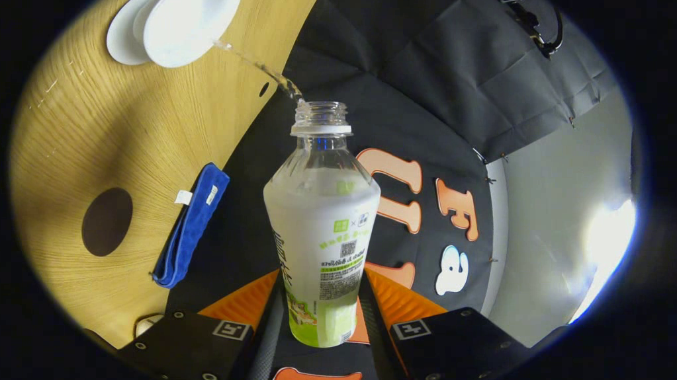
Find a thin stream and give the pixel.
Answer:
[255,66]

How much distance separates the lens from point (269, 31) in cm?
31.8

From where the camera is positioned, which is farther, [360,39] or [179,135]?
[360,39]

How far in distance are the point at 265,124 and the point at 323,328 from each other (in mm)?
591

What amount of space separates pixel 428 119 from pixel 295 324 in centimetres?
92.9

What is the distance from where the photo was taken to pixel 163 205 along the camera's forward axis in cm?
24.3

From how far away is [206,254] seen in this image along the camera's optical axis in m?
0.392

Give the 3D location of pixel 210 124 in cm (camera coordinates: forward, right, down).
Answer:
(30.8, -22.5, -13.0)

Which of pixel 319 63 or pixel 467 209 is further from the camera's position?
pixel 467 209

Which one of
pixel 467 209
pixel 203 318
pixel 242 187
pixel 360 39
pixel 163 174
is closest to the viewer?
pixel 203 318

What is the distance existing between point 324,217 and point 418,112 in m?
0.884

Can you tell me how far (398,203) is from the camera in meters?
0.627

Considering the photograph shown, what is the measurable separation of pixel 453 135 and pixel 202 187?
1.035 metres

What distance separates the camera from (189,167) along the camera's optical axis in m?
0.298

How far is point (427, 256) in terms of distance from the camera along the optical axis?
0.630 meters

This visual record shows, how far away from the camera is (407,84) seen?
2.436 feet

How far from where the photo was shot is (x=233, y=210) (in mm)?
450

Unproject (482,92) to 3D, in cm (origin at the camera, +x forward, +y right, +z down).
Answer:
(69.9, 67.5, -48.4)

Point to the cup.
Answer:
(193, 17)
